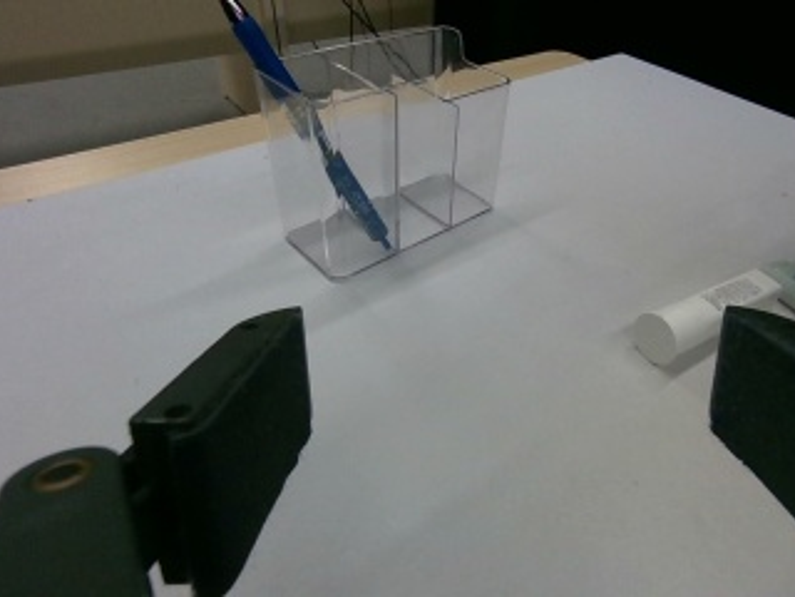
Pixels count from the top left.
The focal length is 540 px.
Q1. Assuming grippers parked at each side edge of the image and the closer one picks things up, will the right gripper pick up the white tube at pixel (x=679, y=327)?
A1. yes

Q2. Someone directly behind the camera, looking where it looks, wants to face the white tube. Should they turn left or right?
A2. right

